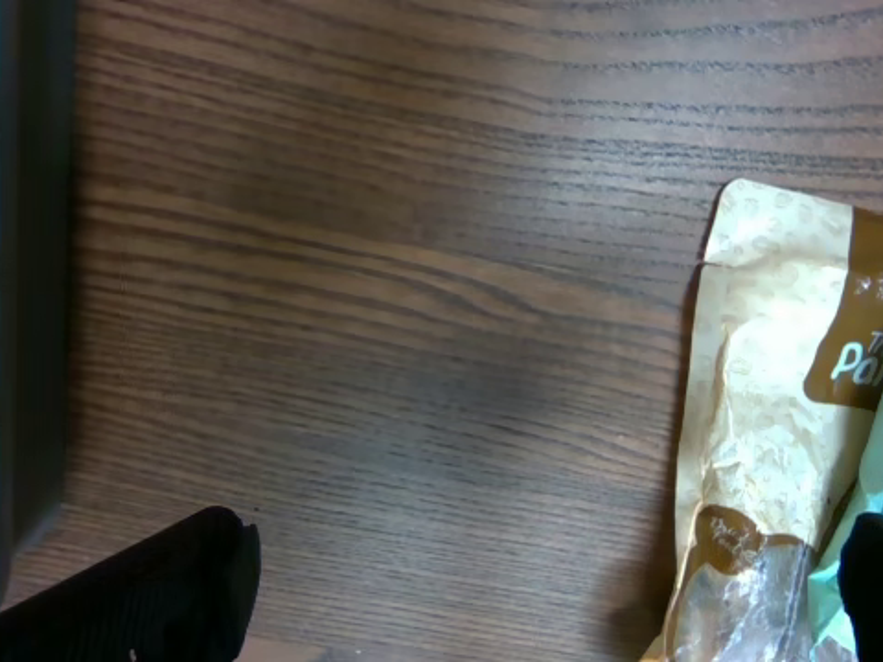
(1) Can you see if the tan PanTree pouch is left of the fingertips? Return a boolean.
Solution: False
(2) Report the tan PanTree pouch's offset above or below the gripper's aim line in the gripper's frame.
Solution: Up: 0.8 centimetres
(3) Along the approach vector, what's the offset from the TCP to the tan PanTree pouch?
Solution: 10.7 centimetres
